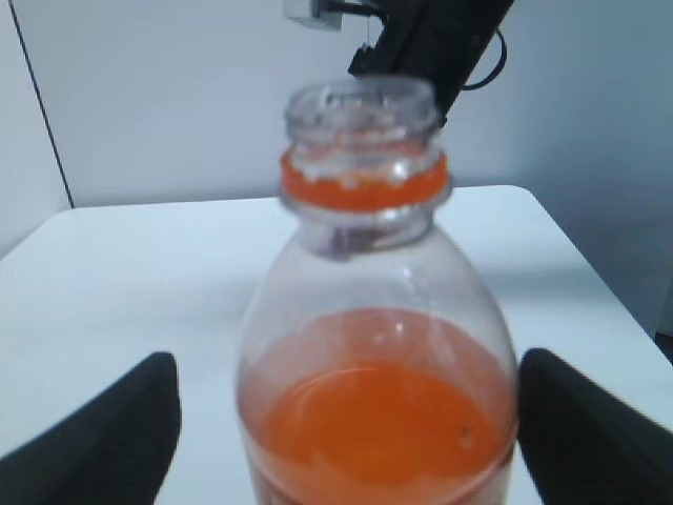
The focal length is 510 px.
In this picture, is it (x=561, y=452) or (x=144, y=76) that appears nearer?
(x=561, y=452)

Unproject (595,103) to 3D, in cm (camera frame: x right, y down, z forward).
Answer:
(30.8, -16.2, 62.6)

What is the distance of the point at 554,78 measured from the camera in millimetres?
613

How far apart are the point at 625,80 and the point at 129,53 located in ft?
1.91

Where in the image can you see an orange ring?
[362,178]

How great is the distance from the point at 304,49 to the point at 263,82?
0.205ft

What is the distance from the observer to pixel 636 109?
2.063 ft

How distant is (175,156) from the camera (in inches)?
26.25

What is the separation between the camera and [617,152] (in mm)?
654

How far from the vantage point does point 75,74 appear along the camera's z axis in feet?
2.04

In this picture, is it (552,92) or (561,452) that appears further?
(552,92)

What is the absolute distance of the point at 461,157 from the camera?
660 mm

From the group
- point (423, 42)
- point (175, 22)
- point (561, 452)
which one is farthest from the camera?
point (175, 22)

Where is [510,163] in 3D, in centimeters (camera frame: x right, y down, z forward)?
(21.9, -9.5, 66.4)

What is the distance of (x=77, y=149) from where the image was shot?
66.4 cm

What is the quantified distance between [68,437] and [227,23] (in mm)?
593

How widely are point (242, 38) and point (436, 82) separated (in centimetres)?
32.0

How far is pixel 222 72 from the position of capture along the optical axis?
2.033ft
